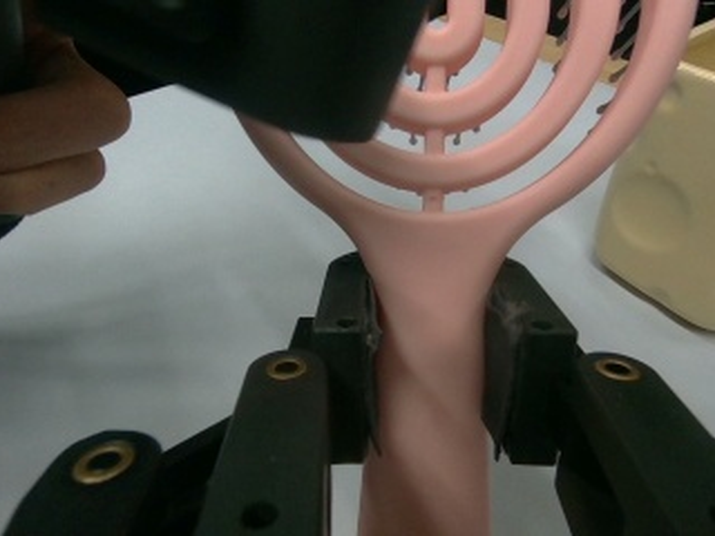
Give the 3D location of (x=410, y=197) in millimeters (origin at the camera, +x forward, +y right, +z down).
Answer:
(309, 34, -45)

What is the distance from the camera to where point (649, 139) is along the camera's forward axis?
19.3cm

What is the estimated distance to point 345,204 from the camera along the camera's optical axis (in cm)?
8.5

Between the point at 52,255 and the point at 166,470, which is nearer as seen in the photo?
the point at 166,470

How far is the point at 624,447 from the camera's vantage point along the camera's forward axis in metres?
0.055

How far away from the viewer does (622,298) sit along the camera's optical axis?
0.784 ft

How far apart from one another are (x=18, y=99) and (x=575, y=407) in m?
0.150

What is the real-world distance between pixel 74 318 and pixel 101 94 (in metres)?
0.163

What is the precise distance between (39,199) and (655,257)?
0.239 metres

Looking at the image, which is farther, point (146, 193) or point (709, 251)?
point (146, 193)

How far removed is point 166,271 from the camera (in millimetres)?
282

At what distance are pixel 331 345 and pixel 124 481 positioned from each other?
31mm

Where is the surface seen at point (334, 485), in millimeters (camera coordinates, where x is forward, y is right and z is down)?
(188, -9, 84)

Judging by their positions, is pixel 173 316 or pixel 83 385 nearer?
pixel 83 385

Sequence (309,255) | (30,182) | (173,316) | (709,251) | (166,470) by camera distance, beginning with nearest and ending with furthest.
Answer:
(166,470) → (30,182) → (709,251) → (173,316) → (309,255)

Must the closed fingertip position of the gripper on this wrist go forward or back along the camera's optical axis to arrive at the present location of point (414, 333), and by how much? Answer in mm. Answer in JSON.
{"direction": "back", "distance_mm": 29}

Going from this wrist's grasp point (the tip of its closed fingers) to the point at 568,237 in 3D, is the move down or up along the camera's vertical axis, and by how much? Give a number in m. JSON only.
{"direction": "up", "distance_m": 0.024}

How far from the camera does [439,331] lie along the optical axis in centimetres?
8.1

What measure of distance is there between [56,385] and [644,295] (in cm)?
29.0

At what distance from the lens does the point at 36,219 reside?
328 mm

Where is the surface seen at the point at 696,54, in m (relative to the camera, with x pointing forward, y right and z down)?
(0.199, 0.144, -0.091)

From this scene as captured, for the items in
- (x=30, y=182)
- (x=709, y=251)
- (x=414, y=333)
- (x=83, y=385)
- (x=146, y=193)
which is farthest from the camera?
(x=146, y=193)

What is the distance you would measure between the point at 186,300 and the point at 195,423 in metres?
0.075

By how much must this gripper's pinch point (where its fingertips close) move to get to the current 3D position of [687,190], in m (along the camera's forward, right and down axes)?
(0.076, 0.119, -0.037)

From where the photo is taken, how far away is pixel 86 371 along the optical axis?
23.8cm

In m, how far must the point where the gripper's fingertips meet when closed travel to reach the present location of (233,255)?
0.194

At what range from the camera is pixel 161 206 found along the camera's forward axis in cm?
32.6
